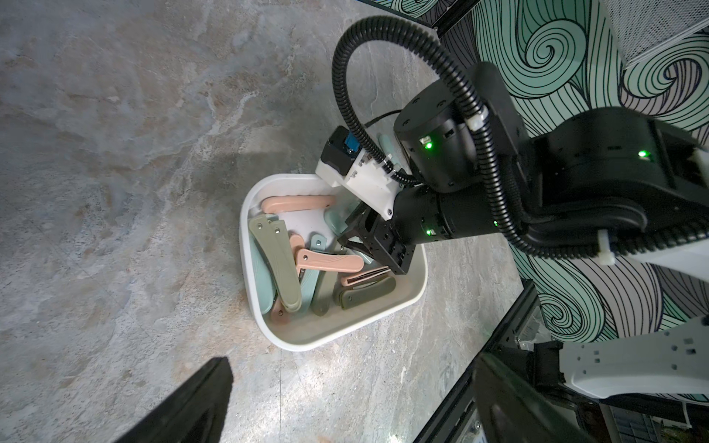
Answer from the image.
<question>Determine whether the spot at pixel (530, 112) is located at a distance greater than 400 millimeters from the camera.</question>
<answer>Yes</answer>
<question>Is distance camera to the spot at pixel (122, 110) smaller than 130 millimeters?</question>
<answer>No</answer>
<question>Going by depth from the camera, is the spot at pixel (500, 418) the nearer one relative to the spot at pixel (206, 206)?</question>
<answer>Yes</answer>
<question>What's the depth to the spot at pixel (535, 82)? Measure in millimeters.</question>
<answer>Along the camera's viewing axis, the spot at pixel (535, 82) is 619 millimeters out.</answer>
<question>What's the z-distance of the spot at pixel (71, 400) from the camera? Measure in millimeters.</question>
<answer>From the lens, the spot at pixel (71, 400) is about 185 millimeters away.</answer>
